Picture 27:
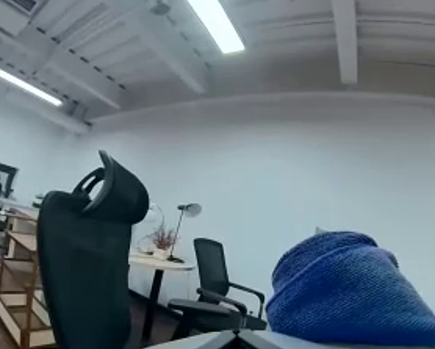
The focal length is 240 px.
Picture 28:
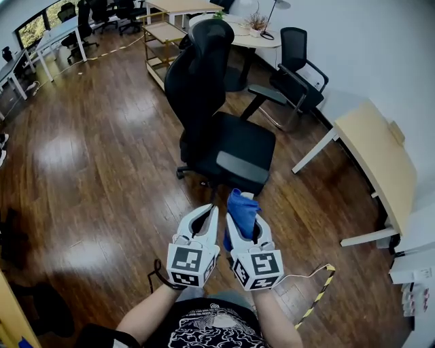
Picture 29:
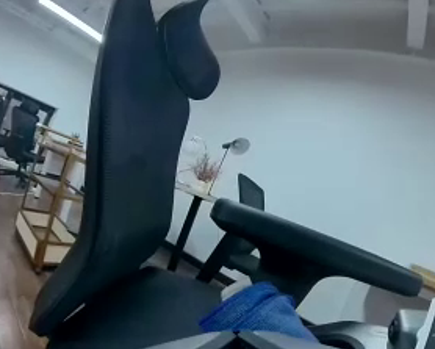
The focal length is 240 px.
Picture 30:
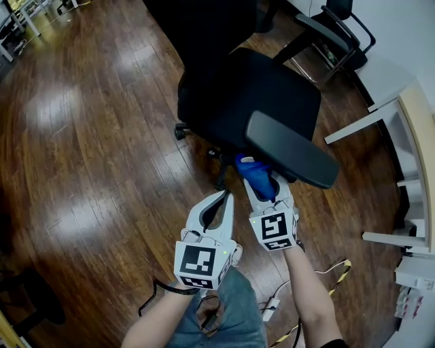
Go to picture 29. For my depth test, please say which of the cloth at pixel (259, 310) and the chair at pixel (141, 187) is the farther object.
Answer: the chair
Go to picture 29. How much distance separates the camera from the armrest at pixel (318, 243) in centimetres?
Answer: 17 centimeters
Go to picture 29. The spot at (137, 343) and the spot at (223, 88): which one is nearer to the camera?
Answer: the spot at (137, 343)
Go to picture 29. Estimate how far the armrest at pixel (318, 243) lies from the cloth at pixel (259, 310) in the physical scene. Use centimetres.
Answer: 7 centimeters
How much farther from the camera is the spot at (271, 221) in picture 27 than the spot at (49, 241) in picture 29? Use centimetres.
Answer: 99 centimeters
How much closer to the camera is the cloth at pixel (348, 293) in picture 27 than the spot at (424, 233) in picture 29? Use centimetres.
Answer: 127 centimeters
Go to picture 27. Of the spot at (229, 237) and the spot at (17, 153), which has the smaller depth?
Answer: the spot at (229, 237)
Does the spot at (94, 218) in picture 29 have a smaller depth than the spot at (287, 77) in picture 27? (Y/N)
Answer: Y
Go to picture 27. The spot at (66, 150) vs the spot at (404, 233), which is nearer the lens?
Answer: the spot at (404, 233)
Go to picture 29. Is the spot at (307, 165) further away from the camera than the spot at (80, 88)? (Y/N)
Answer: N
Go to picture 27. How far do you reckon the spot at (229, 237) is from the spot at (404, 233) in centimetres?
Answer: 159 centimeters
